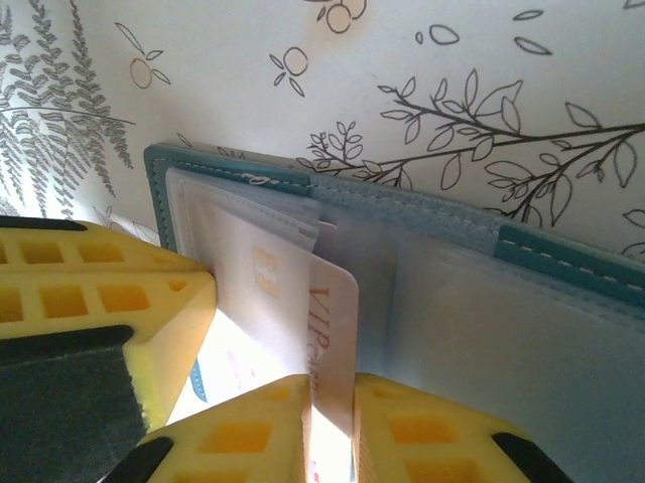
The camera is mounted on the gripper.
larger camera distance the spot at x=90, y=159 or the spot at x=437, y=145: The spot at x=90, y=159
the spot at x=473, y=151 distance from lens: 0.07 m
estimated depth of the white card at x=331, y=303: 0.08 m
the spot at x=21, y=136 compared to the spot at x=348, y=349, nearer: The spot at x=348, y=349
camera depth of the spot at x=179, y=75: 0.10 m
depth reading for the spot at x=249, y=199: 0.09 m
